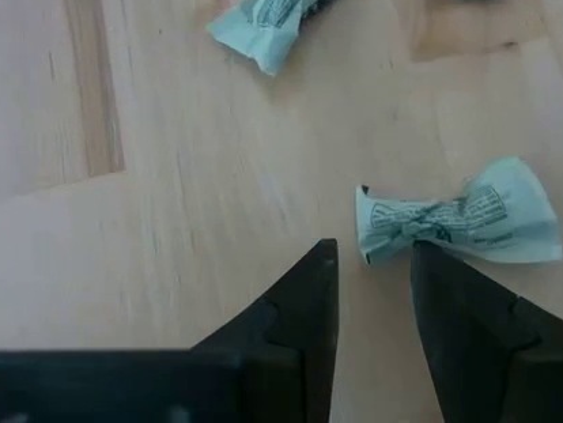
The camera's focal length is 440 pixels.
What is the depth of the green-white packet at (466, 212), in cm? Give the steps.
Actual size ≈ 5.2 cm
Edge pixels: (356, 220), (551, 207)
Size in the image = √((551 - 356)² + (220 - 207)²) = 195 px
Depth = focal length · actual size / size in the image = 440 · 5.2 / 195 = 11.7 cm
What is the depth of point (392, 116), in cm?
12.7
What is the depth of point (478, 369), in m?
0.07
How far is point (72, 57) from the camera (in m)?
0.13
